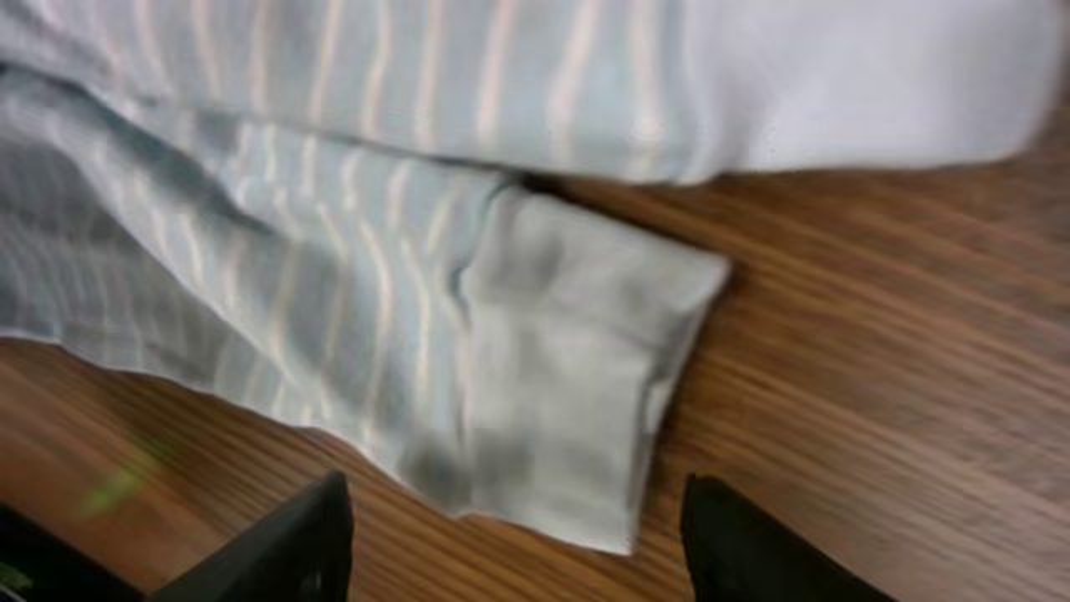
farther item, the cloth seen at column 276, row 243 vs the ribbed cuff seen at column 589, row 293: The cloth
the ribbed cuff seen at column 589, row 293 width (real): 3.6 centimeters
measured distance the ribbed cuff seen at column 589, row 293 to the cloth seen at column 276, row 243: 6.2 centimeters
